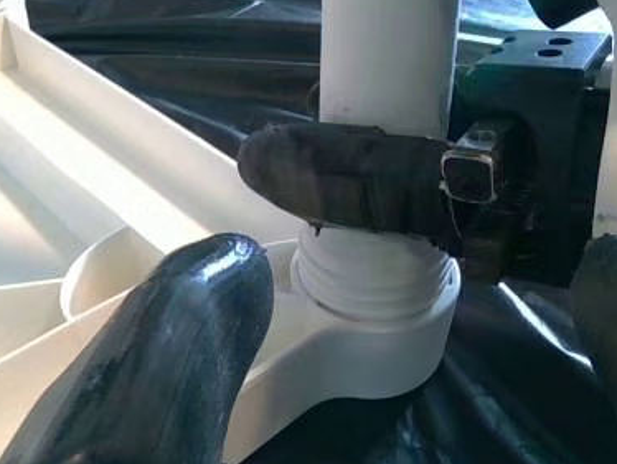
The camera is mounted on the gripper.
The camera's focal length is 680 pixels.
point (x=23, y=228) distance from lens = 27.8 centimetres
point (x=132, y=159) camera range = 31.7 centimetres
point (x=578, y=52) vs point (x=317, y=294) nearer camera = point (x=578, y=52)
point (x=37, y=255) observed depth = 26.5 centimetres
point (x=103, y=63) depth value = 42.8 centimetres
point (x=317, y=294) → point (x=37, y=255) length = 12.1 centimetres
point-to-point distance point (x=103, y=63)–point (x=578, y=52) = 33.8 centimetres
